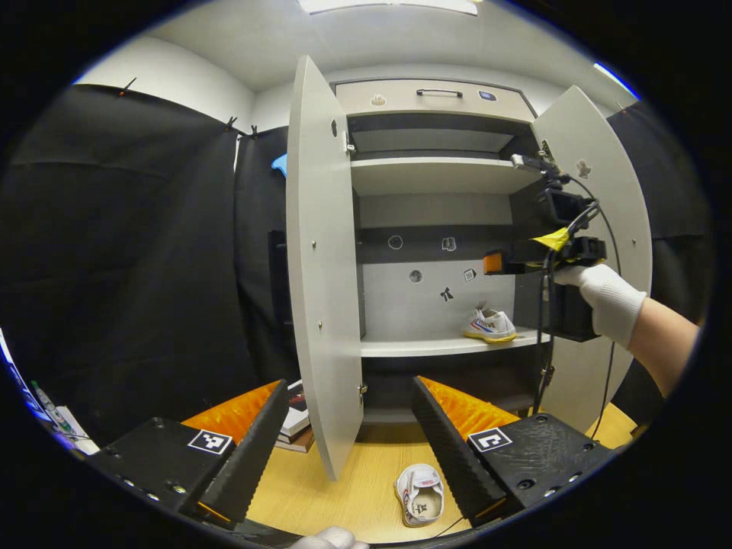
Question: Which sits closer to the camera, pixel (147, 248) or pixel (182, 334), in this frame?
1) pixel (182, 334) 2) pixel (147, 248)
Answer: 2

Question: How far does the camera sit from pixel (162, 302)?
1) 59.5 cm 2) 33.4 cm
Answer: 1

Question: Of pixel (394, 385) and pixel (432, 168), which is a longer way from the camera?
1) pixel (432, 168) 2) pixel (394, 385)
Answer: 2

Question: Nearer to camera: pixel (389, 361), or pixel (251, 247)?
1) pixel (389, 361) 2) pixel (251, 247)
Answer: 1

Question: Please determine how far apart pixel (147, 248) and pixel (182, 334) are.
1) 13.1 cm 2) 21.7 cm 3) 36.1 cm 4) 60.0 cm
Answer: 3

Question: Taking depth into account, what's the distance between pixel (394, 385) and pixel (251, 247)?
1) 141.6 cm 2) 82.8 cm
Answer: 2

